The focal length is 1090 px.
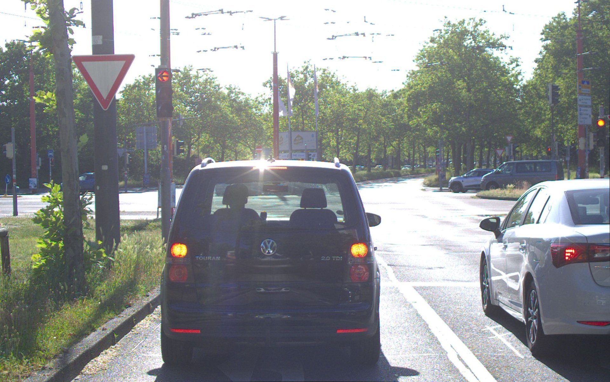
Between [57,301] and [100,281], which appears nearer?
[57,301]

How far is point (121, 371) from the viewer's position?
8.43 metres

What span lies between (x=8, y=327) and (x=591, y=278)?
4.64m

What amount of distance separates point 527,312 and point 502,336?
69 cm

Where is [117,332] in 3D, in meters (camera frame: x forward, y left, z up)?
(9.59, 1.63, -1.27)

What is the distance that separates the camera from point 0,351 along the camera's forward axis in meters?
8.15

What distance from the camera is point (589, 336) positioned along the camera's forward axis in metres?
8.20

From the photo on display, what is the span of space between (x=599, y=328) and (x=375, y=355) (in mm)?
1697

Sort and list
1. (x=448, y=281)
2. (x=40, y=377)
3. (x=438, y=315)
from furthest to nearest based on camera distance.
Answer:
(x=448, y=281) > (x=438, y=315) > (x=40, y=377)

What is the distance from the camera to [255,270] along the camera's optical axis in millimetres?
8074

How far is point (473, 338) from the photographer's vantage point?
33.4ft

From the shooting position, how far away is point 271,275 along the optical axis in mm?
7996

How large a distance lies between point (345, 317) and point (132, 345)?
100 inches

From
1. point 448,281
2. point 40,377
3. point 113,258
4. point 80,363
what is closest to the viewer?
point 40,377

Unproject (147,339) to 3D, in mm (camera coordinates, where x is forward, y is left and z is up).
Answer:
(10129, 1448, -1401)

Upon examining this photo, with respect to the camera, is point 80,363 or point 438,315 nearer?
point 80,363

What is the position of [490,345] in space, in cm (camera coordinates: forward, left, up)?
(973, -167, -141)

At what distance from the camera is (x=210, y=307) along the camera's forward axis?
8.03 m

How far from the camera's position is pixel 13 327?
9.06 meters

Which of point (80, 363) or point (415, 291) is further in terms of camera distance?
point (415, 291)

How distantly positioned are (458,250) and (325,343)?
14485 mm

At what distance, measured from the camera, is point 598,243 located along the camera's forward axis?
8.23m

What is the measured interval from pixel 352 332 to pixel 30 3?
6194 mm
